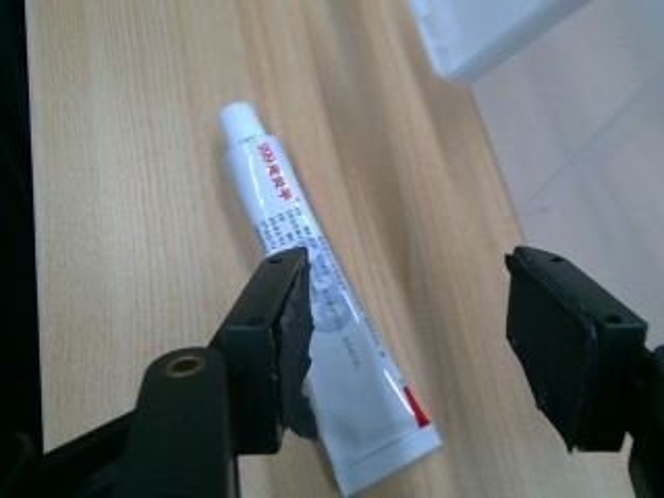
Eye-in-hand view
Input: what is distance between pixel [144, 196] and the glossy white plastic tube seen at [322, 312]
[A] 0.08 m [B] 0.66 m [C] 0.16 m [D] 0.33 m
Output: A
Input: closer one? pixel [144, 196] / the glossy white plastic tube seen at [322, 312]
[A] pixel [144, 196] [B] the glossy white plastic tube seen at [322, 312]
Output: B
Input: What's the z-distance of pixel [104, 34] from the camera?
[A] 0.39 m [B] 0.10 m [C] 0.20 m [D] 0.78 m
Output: C
